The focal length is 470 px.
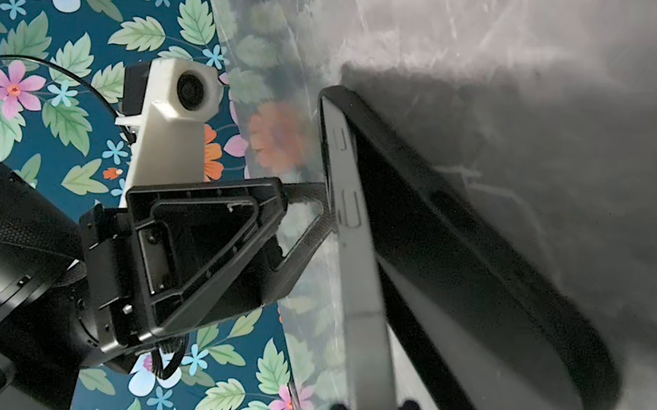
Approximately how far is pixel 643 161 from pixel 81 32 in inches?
28.33

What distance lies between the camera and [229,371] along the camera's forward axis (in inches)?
28.73

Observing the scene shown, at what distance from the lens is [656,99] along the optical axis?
68mm

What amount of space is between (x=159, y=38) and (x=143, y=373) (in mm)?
443

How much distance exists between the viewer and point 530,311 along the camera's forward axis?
102 millimetres

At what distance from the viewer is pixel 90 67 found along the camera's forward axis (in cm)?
64.9

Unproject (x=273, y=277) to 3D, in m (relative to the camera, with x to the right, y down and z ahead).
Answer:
(-0.026, 0.033, 0.245)

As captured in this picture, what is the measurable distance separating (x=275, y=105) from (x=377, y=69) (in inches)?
7.84

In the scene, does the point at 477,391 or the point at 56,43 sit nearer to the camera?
the point at 477,391

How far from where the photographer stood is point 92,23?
0.645 meters

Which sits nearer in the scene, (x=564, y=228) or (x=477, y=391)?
(x=564, y=228)

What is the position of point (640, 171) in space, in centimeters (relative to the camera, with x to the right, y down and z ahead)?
(5.3, -0.5, 7.4)

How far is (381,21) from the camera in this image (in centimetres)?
15.3

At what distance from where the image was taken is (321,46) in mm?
219

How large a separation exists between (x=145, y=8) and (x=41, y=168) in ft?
0.804

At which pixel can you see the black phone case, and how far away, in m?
(488,319), 0.121 m

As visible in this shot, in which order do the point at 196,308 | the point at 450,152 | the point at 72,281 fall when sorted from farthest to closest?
the point at 72,281
the point at 196,308
the point at 450,152

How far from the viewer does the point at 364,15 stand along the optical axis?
0.537ft
